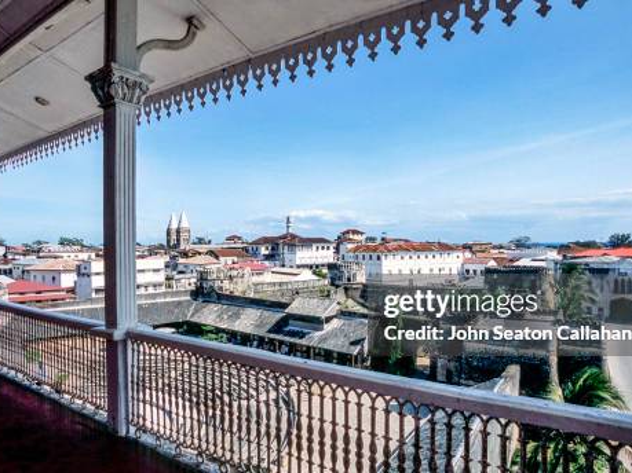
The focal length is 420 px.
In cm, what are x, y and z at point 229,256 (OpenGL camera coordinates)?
(-1498, -344, -7092)

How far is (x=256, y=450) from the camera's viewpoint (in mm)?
2357

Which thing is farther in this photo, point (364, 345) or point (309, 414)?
point (364, 345)

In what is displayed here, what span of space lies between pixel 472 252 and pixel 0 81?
78575 mm

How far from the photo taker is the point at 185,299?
3161 centimetres

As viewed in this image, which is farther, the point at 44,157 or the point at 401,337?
the point at 401,337

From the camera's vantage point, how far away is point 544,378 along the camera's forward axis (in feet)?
58.7

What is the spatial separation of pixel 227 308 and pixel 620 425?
29.6 metres

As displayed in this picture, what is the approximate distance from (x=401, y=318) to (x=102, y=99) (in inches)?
941

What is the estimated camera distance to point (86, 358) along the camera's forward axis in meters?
3.28

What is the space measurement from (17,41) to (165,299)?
3034cm

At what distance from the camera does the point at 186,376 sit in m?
2.69

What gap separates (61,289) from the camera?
123ft

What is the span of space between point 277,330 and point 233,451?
24350 mm

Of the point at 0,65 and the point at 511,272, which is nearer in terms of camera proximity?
the point at 0,65

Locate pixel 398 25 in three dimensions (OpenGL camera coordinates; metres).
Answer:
(0.51, 1.33, -2.66)

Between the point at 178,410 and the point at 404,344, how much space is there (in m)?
22.3

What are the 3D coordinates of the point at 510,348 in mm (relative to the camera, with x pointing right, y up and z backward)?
(8560, -4978, -19055)

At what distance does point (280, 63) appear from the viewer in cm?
331

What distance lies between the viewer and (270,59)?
3.35 meters

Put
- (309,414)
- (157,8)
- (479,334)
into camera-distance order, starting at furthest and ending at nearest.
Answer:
(479,334) → (157,8) → (309,414)

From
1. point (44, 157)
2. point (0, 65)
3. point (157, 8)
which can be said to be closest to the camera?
point (157, 8)

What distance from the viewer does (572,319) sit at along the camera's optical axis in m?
28.7
